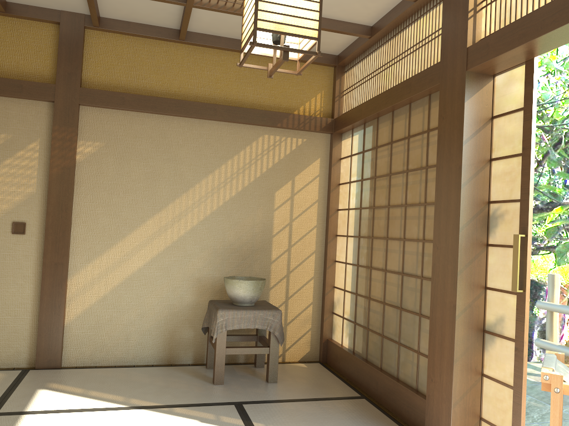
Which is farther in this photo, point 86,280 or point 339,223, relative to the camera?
point 339,223

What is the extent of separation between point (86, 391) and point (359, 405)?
1985mm

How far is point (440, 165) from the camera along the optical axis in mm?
3033

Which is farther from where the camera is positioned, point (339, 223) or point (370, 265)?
point (339, 223)

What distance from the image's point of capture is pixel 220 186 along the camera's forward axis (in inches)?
180

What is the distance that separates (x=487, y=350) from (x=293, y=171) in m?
2.51

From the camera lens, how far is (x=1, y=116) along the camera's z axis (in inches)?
160

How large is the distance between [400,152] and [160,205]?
214 centimetres

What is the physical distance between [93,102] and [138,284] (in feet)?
5.30

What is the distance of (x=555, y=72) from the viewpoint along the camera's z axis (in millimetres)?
8065

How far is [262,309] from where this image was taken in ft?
13.1

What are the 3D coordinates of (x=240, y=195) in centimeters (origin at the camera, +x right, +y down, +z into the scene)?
(-41, -16, 461)

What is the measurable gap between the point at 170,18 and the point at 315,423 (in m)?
3.39

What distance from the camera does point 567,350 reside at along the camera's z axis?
524 centimetres

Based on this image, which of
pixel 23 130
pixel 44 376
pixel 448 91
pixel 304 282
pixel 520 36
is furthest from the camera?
pixel 304 282

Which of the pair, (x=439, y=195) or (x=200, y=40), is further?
(x=200, y=40)

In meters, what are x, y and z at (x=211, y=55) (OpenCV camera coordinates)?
(-0.67, -1.46, 4.56)

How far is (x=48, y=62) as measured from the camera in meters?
4.17

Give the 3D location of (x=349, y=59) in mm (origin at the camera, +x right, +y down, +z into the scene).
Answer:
(610, -1454, 4646)

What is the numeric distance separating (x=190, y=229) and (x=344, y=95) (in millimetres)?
1981

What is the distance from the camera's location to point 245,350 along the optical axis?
13.0ft

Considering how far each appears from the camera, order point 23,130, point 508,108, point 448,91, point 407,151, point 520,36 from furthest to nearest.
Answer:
point 23,130 > point 407,151 > point 448,91 > point 508,108 > point 520,36

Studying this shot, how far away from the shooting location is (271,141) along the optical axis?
471 cm
